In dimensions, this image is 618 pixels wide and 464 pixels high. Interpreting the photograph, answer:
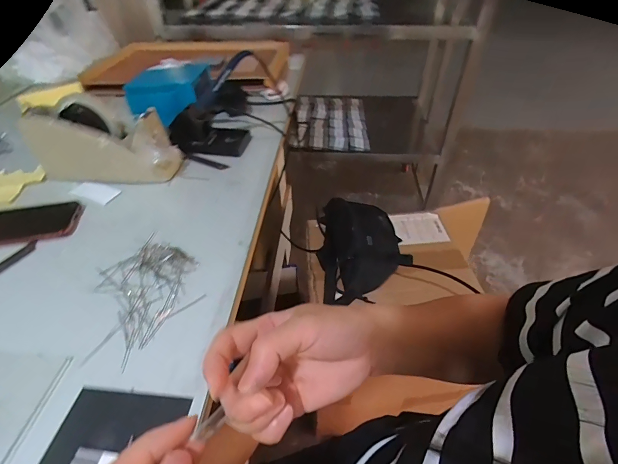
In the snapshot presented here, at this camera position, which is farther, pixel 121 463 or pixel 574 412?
pixel 574 412

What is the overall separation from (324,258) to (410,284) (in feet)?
0.622

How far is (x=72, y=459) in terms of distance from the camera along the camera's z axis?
0.267 m

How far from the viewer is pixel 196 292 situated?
1.281 ft

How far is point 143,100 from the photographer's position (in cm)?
63.9

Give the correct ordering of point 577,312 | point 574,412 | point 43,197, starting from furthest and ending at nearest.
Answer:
point 43,197 > point 577,312 > point 574,412

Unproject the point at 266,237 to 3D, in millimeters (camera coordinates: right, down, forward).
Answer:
(-144, 18, 1141)

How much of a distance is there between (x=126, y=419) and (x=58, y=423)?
58mm

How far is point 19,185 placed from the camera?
543mm

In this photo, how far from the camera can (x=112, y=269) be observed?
1.344 ft

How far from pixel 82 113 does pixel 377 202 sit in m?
1.496

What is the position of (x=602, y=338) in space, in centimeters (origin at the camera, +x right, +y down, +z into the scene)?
(18.7, 6.8, 21.3)

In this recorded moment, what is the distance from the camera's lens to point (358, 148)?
4.394ft

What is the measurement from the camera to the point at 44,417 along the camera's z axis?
29.1cm

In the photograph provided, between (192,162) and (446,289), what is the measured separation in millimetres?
542

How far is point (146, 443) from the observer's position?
163 mm

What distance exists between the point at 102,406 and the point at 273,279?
0.847 metres

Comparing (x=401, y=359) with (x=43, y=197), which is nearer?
(x=401, y=359)

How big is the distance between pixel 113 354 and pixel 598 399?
1.258ft

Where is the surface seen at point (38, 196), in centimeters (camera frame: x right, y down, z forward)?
(-42.0, -5.6, 52.1)

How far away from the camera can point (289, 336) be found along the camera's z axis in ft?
0.707

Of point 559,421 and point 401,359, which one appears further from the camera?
point 401,359

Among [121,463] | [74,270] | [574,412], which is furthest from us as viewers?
[74,270]
